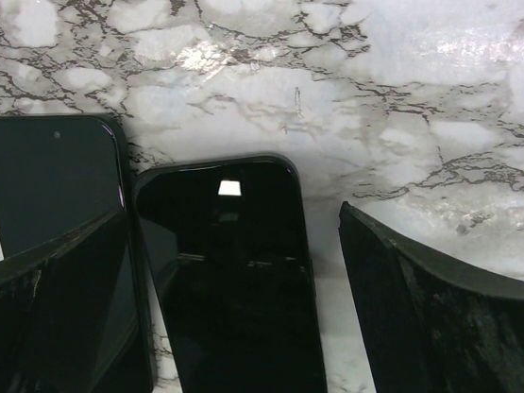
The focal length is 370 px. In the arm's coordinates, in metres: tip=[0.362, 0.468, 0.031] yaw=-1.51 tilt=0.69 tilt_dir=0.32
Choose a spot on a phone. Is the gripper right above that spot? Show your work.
Phone: at (223, 227)
Spot straight below the gripper: (233, 216)
Offset right in the picture ≈ -0.005 m
Offset up in the picture ≈ -0.006 m
Picture right, in the arm's axes = (cos(yaw), sin(yaw)) = (cos(-1.51), sin(-1.51)) = (0.061, -0.998)
Picture up, in the arm's axes = (-sin(yaw), cos(yaw)) = (0.998, 0.061)
Move = offset right × picture right + offset up × picture up = -0.005 × (0.061, -0.998) + (-0.006) × (0.998, 0.061) = (-0.006, 0.005) m
New position = tip + move = (0.362, 0.468) + (-0.006, 0.005) = (0.356, 0.473) m
Distance to move = √((-0.006)² + 0.005²) = 0.008 m
Lined up (within 0.02 m)? 0.008 < 0.02, so yes
